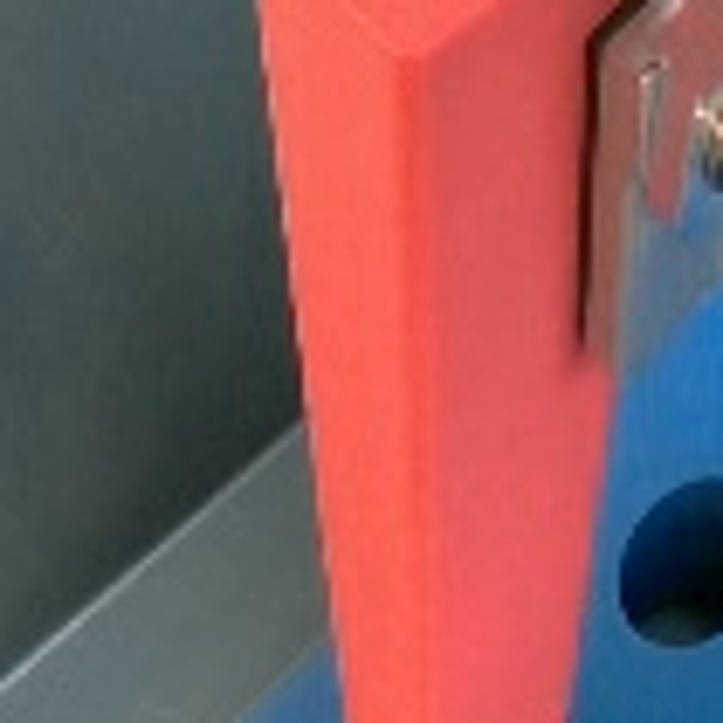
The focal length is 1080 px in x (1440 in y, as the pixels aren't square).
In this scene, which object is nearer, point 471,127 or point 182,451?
point 471,127

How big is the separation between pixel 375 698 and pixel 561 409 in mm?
55

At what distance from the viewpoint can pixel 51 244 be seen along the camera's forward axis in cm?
29.5

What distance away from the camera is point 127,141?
0.982 ft

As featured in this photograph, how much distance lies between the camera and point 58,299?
301 mm

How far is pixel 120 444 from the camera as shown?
1.063ft

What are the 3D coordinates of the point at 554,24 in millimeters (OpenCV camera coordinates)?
(19, -25, 107)

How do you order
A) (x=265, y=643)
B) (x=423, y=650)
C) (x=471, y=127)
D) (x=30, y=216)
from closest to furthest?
(x=471, y=127) → (x=423, y=650) → (x=30, y=216) → (x=265, y=643)

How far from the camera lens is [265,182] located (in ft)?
1.072

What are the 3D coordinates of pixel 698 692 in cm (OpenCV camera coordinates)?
(8.0, 5.9, 24.5)

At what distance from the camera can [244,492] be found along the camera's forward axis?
34.7 centimetres

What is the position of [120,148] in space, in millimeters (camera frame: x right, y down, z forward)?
(-63, -42, 299)

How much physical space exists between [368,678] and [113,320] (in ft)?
0.525

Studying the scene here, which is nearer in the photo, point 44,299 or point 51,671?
point 44,299

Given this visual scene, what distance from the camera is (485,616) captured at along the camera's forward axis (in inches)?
6.34

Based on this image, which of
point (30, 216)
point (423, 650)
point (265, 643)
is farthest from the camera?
point (265, 643)

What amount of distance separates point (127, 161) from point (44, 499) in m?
0.075

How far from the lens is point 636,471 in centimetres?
27.7

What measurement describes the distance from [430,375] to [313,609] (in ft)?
0.684

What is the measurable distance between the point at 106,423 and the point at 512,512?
0.633 feet

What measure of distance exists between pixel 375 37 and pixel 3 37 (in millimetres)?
197

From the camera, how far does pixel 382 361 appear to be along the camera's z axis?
12.6 cm

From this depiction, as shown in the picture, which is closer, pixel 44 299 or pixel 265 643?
pixel 44 299
